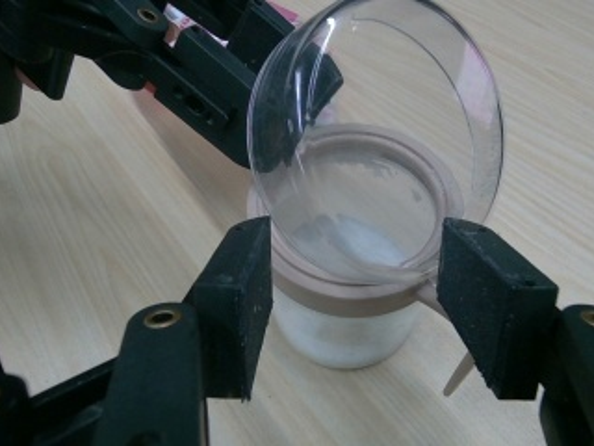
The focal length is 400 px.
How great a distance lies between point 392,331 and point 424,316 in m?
0.048

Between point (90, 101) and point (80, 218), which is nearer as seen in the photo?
point (80, 218)

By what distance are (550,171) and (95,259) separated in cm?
30.0

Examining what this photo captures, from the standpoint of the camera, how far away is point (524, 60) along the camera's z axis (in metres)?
0.335

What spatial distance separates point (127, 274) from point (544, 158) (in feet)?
0.934

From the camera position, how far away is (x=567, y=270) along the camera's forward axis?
0.735 ft

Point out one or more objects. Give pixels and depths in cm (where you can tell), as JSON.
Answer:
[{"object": "lid", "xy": [375, 119]}, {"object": "jar", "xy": [348, 329], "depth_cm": 16.1}]

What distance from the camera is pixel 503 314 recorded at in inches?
2.72

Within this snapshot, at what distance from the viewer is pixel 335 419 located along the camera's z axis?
0.623 ft

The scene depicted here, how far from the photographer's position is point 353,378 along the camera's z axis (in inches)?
7.86

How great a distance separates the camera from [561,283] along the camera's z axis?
8.66 inches

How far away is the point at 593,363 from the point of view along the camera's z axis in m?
0.054

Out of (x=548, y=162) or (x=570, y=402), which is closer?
(x=570, y=402)

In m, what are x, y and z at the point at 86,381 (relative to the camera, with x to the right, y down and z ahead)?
(-0.032, 0.024, 0.064)

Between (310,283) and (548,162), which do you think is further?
(548,162)

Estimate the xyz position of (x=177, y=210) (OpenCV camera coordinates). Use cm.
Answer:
(-7.6, -0.8, 26.5)

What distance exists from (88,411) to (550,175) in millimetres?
293

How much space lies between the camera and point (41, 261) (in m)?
0.249
